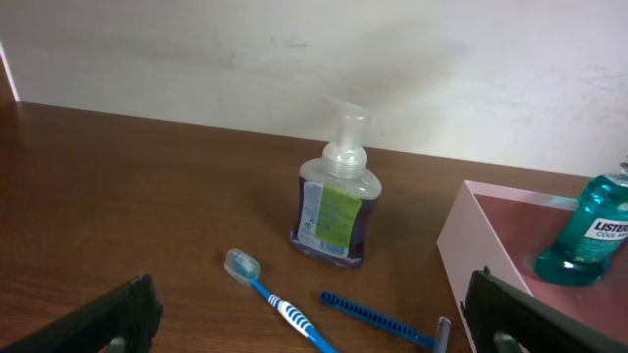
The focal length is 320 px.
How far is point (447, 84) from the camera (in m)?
0.573
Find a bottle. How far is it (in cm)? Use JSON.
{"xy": [340, 187], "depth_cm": 29.1}
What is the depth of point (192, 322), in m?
0.263
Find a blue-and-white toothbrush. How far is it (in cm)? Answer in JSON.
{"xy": [242, 269], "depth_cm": 29.9}
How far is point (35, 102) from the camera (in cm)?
60.5
